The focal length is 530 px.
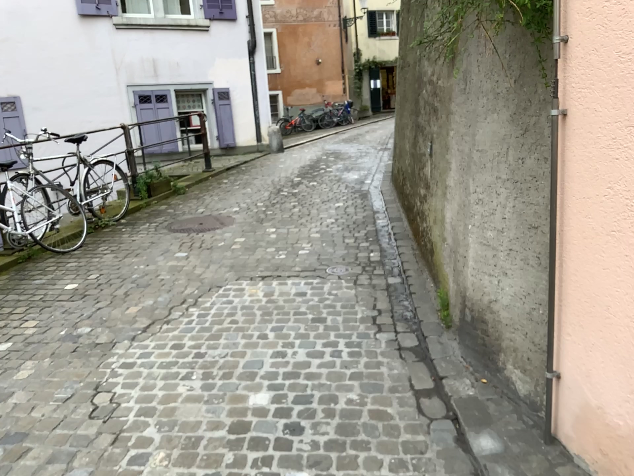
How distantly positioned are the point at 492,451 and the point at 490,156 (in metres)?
1.19

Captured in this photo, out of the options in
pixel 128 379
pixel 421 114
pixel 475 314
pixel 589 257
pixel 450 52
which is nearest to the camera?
pixel 589 257

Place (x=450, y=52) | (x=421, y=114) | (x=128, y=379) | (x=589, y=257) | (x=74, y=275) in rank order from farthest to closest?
(x=74, y=275), (x=421, y=114), (x=128, y=379), (x=450, y=52), (x=589, y=257)

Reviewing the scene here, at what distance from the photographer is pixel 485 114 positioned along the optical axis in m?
2.33

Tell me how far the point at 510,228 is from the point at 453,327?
0.81m

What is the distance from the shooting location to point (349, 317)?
10.7 ft

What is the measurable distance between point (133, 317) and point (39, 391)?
87 centimetres

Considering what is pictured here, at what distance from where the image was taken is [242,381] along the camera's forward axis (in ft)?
8.57

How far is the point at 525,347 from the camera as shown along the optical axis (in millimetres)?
2133

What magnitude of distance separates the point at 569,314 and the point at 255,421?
1331 mm

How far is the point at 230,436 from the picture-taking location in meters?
2.20

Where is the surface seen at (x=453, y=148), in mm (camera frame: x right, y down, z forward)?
(719, -454, 2697)

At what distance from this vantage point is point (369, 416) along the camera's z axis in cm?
229

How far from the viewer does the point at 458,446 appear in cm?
206

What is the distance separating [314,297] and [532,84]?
2.03 m

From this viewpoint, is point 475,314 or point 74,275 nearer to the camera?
point 475,314

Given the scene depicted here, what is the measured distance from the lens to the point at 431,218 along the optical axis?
11.7ft

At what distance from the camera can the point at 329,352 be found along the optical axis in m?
2.85

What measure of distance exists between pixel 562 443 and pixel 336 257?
2.59 m

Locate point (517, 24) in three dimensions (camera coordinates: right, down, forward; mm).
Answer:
(800, -828, 2064)

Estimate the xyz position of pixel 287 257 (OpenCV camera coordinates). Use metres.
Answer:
(-0.20, 0.16, 4.43)

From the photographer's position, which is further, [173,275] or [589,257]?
[173,275]

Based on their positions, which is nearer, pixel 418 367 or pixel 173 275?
pixel 418 367
